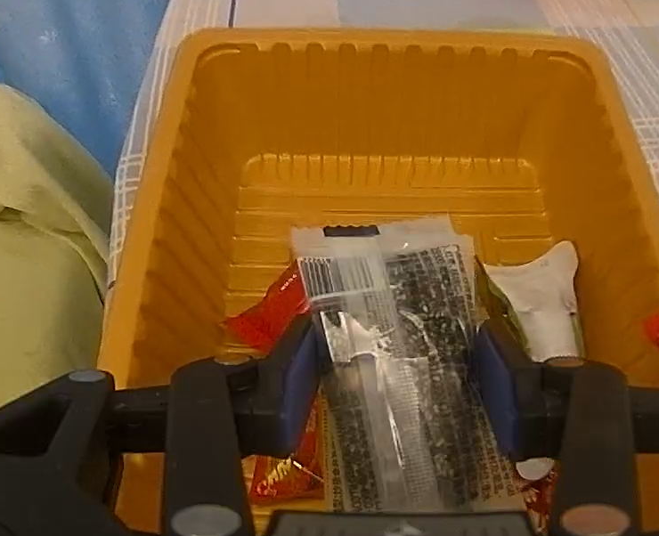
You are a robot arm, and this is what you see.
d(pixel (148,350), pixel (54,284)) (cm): 58
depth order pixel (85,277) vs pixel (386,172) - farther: pixel (85,277)
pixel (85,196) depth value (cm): 79
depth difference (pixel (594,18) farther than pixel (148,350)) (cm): 20
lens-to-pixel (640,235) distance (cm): 25
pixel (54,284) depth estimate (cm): 75
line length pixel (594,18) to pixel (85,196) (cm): 62
